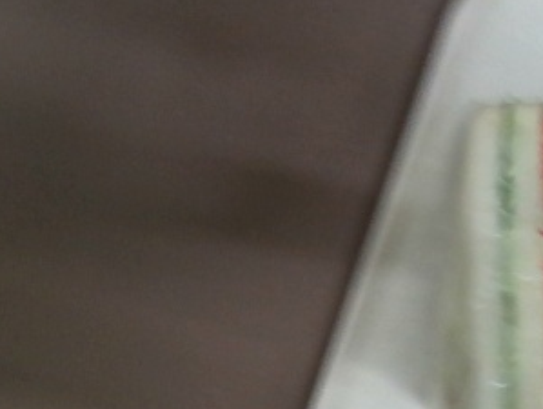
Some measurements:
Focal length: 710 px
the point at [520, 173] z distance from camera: 254 millimetres.
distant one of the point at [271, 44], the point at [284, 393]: The point at [284, 393].
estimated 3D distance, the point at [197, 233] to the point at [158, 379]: 79 millimetres.
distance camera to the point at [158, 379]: 350 millimetres.
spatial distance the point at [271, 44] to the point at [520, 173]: 111 millimetres.
